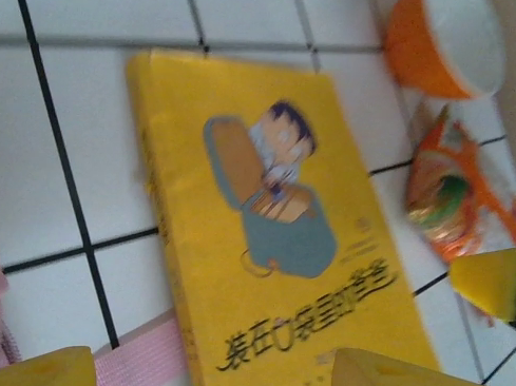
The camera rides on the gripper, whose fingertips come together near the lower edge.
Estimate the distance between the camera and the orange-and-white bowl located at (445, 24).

About 364 mm.

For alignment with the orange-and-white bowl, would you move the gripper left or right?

I'd say right.

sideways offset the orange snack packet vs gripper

Roughly 188 mm to the right.

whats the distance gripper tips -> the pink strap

Something like 111 mm.

